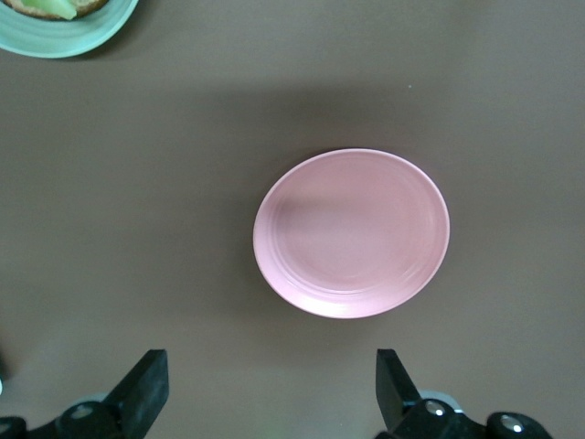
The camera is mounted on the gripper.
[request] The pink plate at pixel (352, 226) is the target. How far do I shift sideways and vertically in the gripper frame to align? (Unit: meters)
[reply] 0.070 right and 0.040 up
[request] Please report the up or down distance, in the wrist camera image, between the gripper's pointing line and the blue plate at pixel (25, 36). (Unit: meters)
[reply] 0.204 up
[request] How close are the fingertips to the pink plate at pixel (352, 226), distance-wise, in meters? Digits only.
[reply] 0.231
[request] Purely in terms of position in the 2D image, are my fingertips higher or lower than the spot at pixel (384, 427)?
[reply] Higher.
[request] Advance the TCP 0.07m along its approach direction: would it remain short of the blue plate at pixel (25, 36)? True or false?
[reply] True.
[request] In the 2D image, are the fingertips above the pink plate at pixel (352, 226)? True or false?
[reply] False.
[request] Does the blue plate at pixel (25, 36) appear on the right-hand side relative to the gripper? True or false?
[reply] False.
